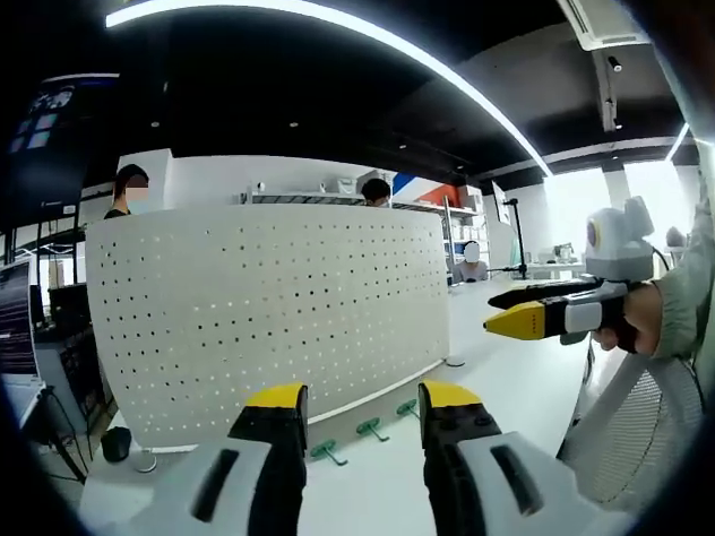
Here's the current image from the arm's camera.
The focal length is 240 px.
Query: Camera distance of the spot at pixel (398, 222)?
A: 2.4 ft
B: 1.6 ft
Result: B
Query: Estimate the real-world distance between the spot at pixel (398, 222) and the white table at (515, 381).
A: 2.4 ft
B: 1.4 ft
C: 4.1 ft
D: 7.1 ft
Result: B
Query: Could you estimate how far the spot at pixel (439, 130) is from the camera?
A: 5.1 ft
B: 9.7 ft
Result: B
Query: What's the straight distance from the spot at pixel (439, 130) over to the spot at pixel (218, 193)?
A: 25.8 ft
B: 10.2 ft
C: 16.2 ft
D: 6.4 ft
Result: B
